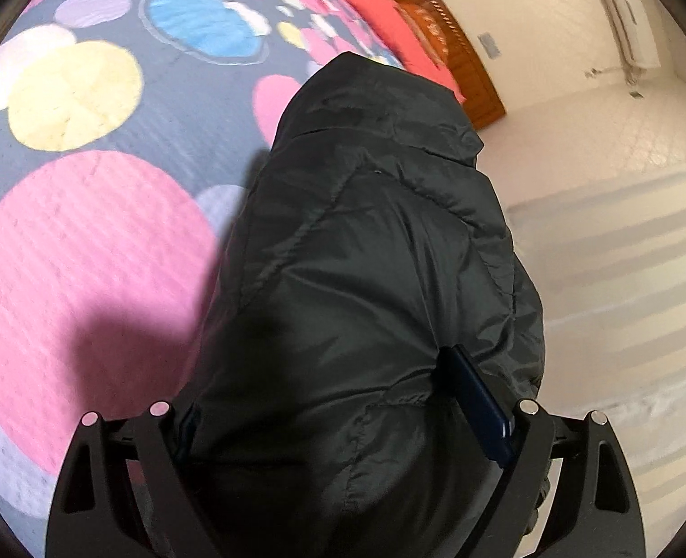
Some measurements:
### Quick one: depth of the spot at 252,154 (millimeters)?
191 mm

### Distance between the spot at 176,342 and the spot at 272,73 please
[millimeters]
275 mm

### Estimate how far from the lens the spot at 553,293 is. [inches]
27.0 in

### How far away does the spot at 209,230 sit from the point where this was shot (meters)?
0.152 m

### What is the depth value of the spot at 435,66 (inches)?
36.5 in

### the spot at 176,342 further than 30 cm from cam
No

